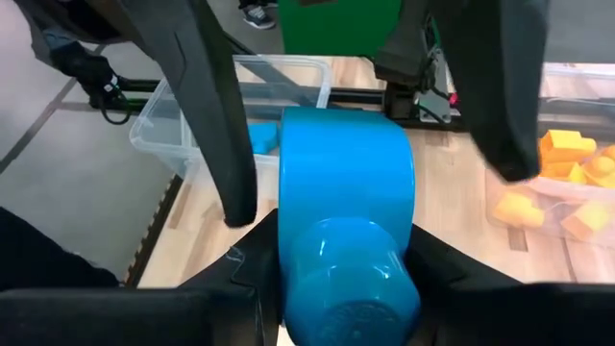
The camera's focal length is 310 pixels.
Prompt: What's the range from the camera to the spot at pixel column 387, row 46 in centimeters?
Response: 44.0

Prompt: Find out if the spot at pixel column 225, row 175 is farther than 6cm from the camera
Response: Yes

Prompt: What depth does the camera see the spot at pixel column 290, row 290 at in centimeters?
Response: 6.5

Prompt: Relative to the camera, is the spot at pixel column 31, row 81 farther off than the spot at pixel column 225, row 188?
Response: Yes

